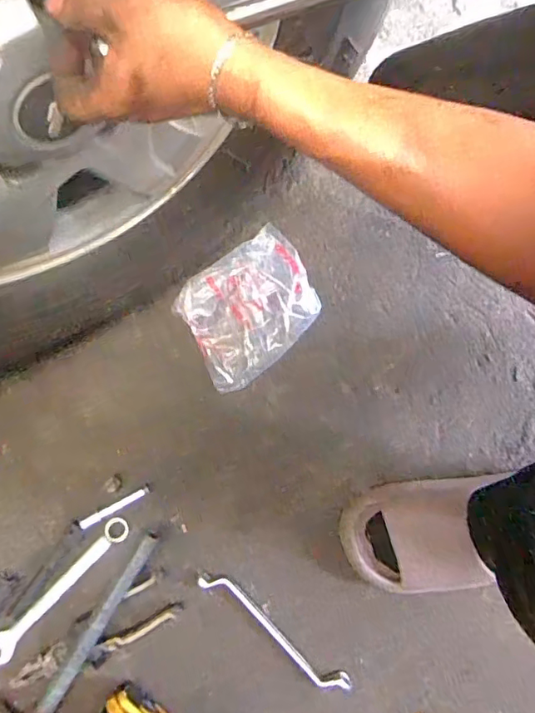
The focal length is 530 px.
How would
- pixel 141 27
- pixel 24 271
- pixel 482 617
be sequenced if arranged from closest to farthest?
pixel 141 27, pixel 24 271, pixel 482 617

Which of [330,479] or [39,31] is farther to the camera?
[330,479]

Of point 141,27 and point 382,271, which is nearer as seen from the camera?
point 141,27

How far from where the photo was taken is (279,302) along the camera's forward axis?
68.1 centimetres

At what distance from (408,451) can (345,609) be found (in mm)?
200

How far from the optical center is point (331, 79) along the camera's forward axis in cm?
29.5

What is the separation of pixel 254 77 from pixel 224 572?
1.794 ft

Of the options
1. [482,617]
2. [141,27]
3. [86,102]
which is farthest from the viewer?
[482,617]

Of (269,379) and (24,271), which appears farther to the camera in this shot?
(269,379)

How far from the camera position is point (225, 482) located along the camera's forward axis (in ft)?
2.186

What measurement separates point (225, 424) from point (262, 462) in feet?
0.220

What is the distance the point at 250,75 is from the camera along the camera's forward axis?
28.9 centimetres

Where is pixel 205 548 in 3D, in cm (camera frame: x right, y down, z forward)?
(-7.3, 22.9, 65.6)

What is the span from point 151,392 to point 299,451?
0.673 feet

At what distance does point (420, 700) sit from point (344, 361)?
398mm

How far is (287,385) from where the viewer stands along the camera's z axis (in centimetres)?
68.9

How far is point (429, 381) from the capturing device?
2.246ft

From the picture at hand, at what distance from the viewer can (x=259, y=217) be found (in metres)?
0.731

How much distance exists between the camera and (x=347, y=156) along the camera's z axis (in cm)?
30.0

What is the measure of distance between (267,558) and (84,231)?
0.429 meters

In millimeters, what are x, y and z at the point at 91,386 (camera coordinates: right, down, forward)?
(-226, 36, 707)

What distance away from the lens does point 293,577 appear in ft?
2.132

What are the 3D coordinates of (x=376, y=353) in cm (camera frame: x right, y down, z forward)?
(14.5, -0.6, 69.4)
